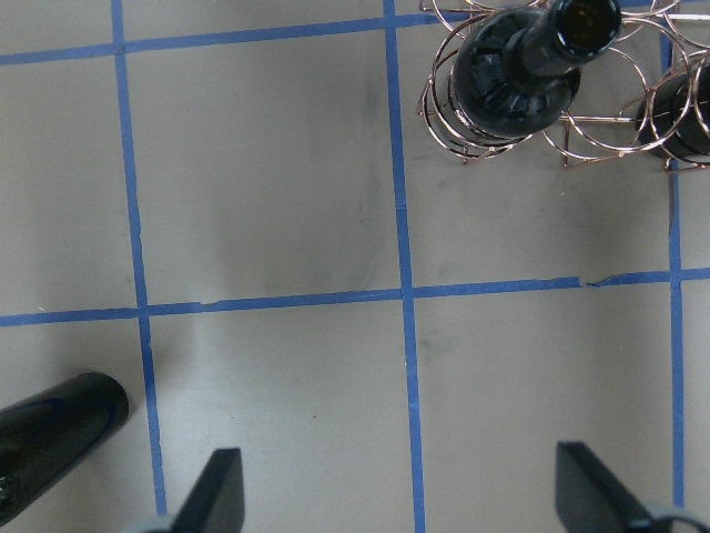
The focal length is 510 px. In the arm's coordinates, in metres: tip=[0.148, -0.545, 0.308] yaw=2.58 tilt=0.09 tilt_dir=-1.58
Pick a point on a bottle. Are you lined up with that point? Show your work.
Bottle: at (516, 74)
Where the gripper would land: (388, 325)
Gap right in the picture ~ 0.067 m
Gap up in the picture ~ 0.154 m
Picture right, in the arm's axes = (cos(yaw), sin(yaw)) = (cos(2.58), sin(2.58)) = (-0.846, 0.533)
Picture up, in the arm's axes = (-sin(yaw), cos(yaw)) = (-0.533, -0.846)
Move = gap right * picture right + gap up * picture up = 0.067 * (-0.846, 0.533) + 0.154 * (-0.533, -0.846) = (-0.139, -0.095) m
New position = tip + move = (0.148, -0.545) + (-0.139, -0.095) = (0.009, -0.640) m
Distance to move = sqrt((-0.139)**2 + (-0.095)**2) = 0.168 m
Lined up (within 0.02 m)? 0.168 >= 0.02, so no
